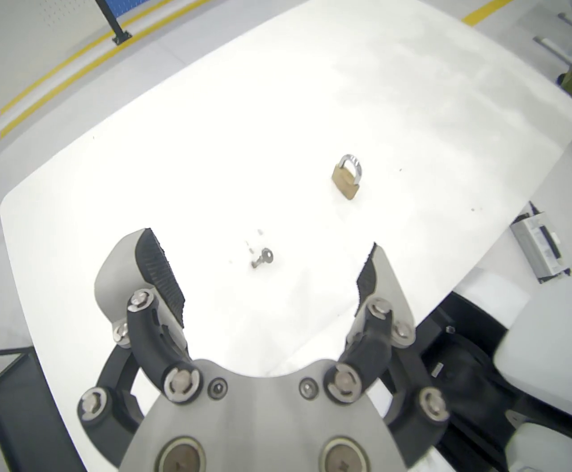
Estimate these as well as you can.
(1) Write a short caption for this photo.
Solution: Robot gripper above a white table with a padlock
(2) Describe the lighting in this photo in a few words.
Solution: Bright indoor lighting with a washed-out tabletop
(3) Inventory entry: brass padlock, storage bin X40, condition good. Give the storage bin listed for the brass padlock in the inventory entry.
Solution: The brass padlock is listed in storage bin X40.
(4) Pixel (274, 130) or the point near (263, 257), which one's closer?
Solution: The point near (263, 257).
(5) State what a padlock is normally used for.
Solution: A padlock is used to secure things such as gates, lockers or boxes against being opened.
